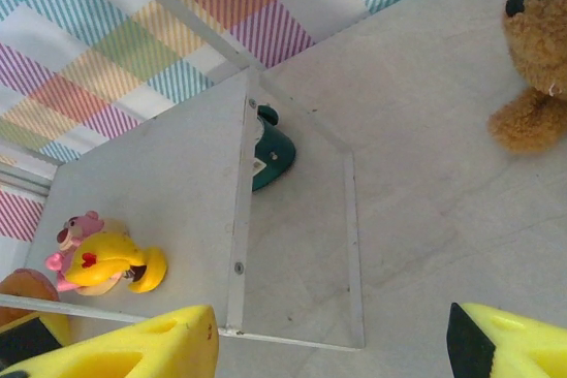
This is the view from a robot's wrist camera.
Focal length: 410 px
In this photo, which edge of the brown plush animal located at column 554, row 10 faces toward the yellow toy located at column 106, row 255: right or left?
Left.
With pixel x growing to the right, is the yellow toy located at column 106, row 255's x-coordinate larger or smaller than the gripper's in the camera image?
Smaller.
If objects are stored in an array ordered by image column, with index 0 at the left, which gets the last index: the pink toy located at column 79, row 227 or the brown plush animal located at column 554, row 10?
The brown plush animal.
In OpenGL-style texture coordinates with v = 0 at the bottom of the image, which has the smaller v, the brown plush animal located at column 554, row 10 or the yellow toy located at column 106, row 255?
The yellow toy.
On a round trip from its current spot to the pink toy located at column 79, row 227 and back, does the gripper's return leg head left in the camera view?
No.
